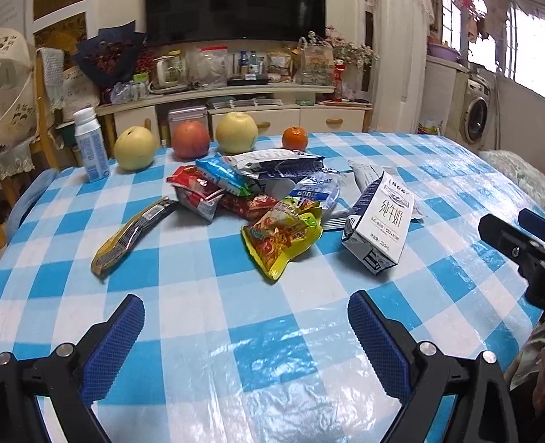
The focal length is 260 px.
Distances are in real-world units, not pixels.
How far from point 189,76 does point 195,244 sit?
1.330 m

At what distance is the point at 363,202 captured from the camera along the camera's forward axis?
0.254 meters

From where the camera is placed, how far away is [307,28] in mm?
1394

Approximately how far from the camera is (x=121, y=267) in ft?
0.698

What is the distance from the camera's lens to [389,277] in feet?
0.725

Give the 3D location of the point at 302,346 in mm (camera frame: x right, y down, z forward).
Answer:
(23, 89, 166)

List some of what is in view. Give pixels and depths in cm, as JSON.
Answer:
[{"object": "blue-checked tablecloth", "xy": [249, 389], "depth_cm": 13.8}, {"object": "orange", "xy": [295, 138], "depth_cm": 45.3}, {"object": "yellow snack bag", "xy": [283, 238], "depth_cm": 23.9}, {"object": "apple", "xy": [190, 139], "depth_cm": 41.1}, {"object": "white milk carton", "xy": [380, 223], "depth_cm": 23.2}, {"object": "dark-and-yellow wrapper", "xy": [131, 236], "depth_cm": 23.1}]

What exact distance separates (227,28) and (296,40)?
48.2 cm

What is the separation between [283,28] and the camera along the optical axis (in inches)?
53.43

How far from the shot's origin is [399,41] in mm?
1280

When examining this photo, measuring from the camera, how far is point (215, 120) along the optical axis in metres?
1.318

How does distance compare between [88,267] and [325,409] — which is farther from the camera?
[88,267]

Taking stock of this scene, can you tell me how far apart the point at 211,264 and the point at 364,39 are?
217.5 cm

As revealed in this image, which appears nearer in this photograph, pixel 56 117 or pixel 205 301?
pixel 205 301

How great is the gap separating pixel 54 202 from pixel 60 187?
0.066 meters

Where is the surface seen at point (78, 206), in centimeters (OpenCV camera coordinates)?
(-28.7, -2.4, 29.7)

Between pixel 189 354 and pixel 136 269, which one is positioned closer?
pixel 189 354

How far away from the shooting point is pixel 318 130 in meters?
1.607
